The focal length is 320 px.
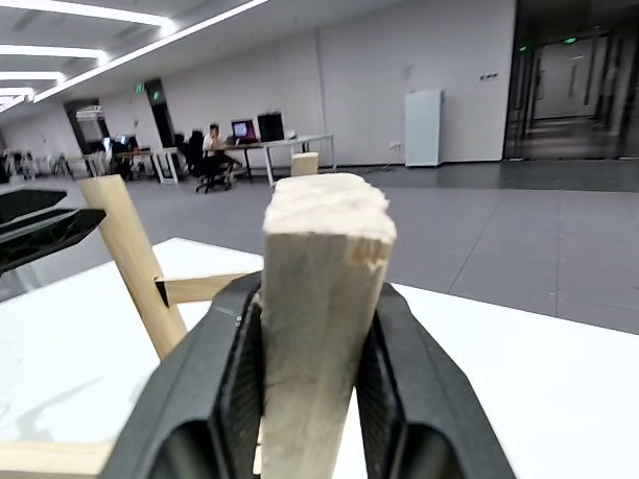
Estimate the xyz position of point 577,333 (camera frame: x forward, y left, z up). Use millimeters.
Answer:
(338, -275, -100)

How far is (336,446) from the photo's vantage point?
0.08 metres

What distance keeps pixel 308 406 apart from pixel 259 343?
2.1 cm

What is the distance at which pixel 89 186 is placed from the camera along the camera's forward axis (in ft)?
0.71

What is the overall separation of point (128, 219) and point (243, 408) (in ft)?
0.71

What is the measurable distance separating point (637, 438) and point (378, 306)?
0.30 m

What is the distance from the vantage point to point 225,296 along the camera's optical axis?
72 mm

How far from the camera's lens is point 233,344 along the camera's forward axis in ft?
0.19

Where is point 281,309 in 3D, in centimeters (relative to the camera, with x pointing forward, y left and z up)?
(6.5, 0.8, -1.5)

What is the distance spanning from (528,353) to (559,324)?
7.0 centimetres

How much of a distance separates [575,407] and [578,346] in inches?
3.39

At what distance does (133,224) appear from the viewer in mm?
234

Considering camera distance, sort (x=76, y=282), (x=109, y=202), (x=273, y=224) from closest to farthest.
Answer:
(x=273, y=224) → (x=109, y=202) → (x=76, y=282)

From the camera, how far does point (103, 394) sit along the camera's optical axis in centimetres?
31.7

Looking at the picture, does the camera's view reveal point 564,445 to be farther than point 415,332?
Yes

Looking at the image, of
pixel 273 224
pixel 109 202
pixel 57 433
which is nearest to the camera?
pixel 273 224

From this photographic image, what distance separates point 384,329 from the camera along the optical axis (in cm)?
6.6

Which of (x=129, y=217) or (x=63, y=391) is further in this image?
(x=63, y=391)

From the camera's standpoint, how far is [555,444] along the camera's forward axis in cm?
23.2

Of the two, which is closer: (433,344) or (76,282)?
(433,344)

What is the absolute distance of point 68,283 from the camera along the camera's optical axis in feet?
1.88

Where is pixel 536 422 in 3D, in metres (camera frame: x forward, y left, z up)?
(0.250, -0.174, -0.147)

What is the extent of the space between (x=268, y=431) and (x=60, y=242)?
198 mm
